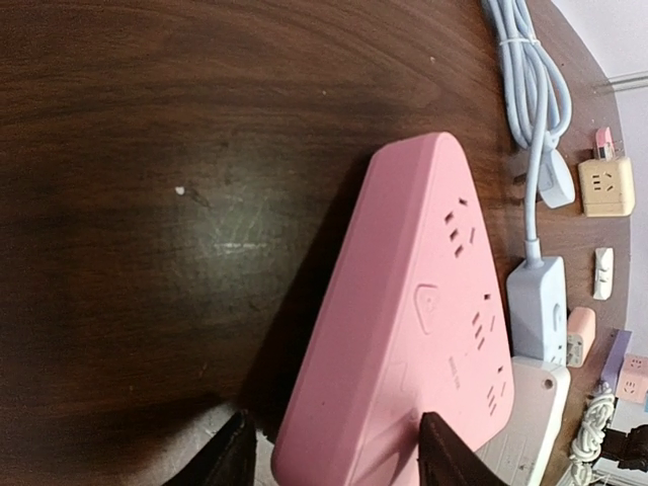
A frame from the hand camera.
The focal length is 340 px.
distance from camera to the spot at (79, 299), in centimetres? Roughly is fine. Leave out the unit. 8
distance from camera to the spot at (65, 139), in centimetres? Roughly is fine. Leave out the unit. 7
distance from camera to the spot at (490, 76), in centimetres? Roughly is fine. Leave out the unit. 19
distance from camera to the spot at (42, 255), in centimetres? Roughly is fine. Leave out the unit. 7
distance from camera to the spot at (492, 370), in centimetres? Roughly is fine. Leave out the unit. 13
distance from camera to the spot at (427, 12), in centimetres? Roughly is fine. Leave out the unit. 16
